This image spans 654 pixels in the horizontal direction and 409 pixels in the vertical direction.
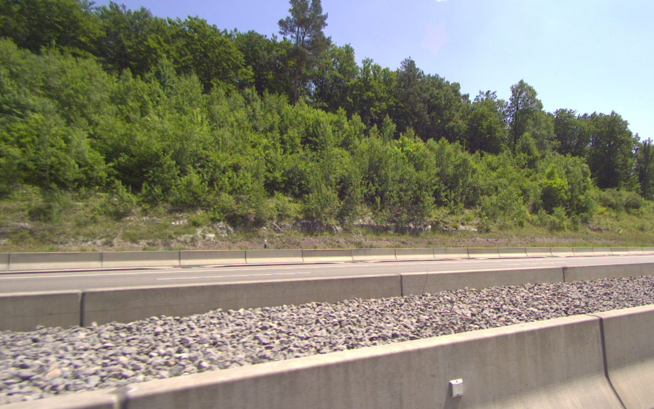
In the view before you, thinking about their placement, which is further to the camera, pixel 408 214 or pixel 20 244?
pixel 408 214

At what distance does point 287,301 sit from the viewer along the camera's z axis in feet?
15.2

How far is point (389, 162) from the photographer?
4121 cm

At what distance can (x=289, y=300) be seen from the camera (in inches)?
181

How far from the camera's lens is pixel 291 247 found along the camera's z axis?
83.5 ft

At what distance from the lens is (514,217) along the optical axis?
46.0 m

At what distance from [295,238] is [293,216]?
2472mm

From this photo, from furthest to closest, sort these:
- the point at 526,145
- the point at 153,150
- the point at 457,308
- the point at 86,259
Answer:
the point at 526,145 > the point at 153,150 > the point at 86,259 > the point at 457,308

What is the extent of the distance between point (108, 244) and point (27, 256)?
5.42m

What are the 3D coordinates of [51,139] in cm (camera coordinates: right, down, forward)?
(-1899, -427, 3055)

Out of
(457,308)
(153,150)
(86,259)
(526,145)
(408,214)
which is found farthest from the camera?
(526,145)

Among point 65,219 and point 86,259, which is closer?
point 86,259

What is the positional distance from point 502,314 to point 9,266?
866 inches

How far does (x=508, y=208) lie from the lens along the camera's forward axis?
4738 centimetres

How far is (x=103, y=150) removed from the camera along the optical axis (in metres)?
31.4

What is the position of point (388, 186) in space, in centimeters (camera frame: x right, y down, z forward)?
(625, -171, 4135)

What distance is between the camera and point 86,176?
29.8m

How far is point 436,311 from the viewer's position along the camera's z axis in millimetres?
4322

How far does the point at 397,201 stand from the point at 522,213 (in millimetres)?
18219

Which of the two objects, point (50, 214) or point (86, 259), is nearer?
point (86, 259)

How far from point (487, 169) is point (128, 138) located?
41.8 m

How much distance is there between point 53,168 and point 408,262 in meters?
21.9

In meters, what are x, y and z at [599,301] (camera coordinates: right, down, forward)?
(3.46, 1.18, 4.96)
